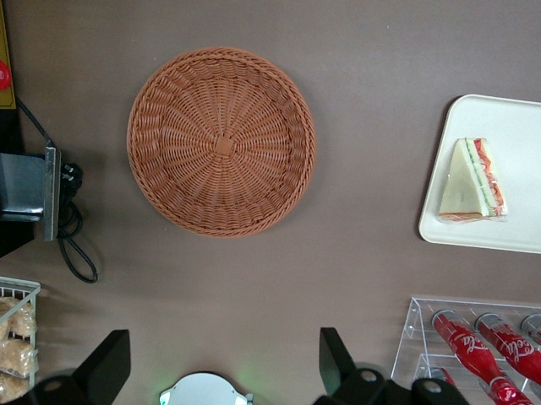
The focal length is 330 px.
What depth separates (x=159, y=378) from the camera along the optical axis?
0.70m

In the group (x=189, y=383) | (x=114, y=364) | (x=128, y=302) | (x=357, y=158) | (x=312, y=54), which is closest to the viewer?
(x=114, y=364)

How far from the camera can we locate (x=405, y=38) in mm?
516

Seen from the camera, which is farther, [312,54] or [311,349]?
[311,349]

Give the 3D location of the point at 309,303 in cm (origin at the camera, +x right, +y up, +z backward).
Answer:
(7.4, -19.3, -65.3)

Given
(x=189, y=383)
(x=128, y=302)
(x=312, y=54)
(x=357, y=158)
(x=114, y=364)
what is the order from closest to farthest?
(x=114, y=364), (x=312, y=54), (x=357, y=158), (x=128, y=302), (x=189, y=383)

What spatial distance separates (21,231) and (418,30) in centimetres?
74.3

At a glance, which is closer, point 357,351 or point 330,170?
point 330,170

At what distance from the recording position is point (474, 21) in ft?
1.68

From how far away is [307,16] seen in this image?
505 mm

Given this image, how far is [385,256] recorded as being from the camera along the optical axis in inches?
24.66

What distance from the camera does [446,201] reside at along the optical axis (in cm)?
57.9

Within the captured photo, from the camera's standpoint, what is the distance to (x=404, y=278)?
0.64 m

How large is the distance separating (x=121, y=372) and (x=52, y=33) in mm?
578

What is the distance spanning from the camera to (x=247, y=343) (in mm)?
679

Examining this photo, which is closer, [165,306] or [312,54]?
[312,54]

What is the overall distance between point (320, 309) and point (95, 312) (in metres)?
0.45

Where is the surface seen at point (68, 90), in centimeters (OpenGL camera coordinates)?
(-33.5, 19.0, -53.2)

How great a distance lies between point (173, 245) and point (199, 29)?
37.1 cm

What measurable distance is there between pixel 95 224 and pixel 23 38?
0.31 meters

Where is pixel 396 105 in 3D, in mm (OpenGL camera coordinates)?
(207, 170, -546)

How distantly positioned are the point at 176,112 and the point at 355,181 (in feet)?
1.07

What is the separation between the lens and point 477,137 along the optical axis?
0.56 m
